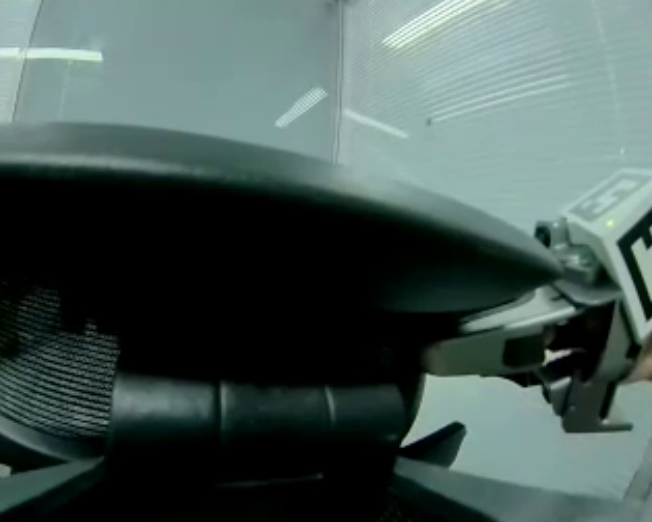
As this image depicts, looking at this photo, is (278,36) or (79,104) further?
(278,36)

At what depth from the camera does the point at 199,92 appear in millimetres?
1054

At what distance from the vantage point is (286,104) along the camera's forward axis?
1.254 m

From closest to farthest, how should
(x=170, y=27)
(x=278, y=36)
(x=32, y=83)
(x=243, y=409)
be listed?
(x=243, y=409) < (x=32, y=83) < (x=170, y=27) < (x=278, y=36)

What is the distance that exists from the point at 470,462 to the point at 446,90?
103.6cm

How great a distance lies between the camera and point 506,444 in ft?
2.185

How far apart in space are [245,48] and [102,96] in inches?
23.32

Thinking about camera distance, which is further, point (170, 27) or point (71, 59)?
point (170, 27)

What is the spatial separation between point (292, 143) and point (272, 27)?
0.527 m

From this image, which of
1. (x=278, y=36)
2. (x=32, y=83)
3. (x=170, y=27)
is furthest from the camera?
(x=278, y=36)

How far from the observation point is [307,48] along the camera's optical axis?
130.0cm

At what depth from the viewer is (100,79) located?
33.47 inches

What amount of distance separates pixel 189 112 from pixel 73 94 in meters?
0.421

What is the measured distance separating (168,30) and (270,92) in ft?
1.518

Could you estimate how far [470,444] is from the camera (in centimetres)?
73.5

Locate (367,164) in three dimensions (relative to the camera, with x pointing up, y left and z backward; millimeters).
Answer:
(361, -162, -1207)

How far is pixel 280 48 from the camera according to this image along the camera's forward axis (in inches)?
48.39

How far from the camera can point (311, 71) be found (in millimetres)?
1313

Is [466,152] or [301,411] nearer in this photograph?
[301,411]

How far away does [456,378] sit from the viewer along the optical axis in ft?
2.673

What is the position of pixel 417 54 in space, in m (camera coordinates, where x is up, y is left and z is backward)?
(0.697, -0.336, -1.022)

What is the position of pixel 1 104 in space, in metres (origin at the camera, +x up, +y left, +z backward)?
(0.598, 1.026, -0.653)

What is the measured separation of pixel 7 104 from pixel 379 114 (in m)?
1.318
